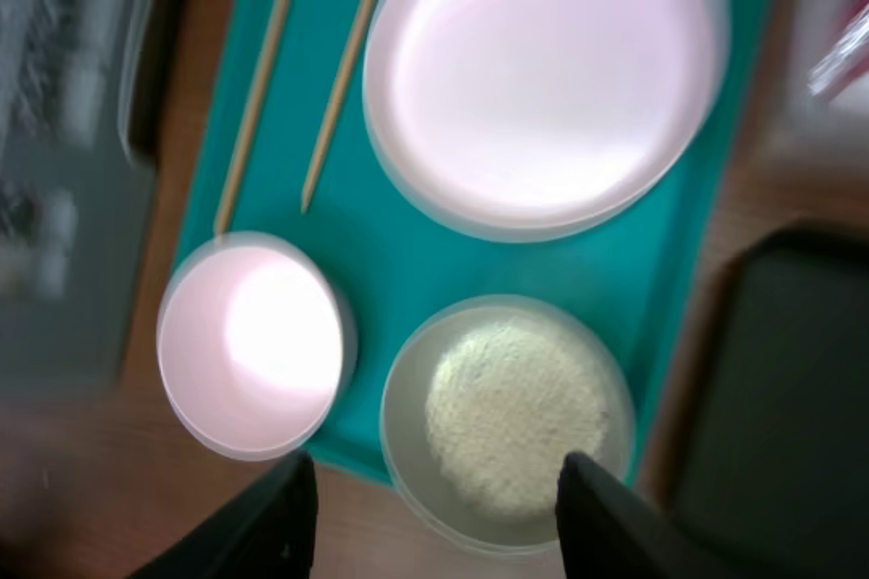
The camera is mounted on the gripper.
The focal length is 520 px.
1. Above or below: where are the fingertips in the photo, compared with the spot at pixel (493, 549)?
Above.
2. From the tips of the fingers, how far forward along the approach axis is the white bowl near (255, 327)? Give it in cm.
20.6 cm.
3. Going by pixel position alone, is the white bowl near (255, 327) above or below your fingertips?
Above.
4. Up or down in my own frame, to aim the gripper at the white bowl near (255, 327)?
Down.
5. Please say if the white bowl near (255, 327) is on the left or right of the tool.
Left.
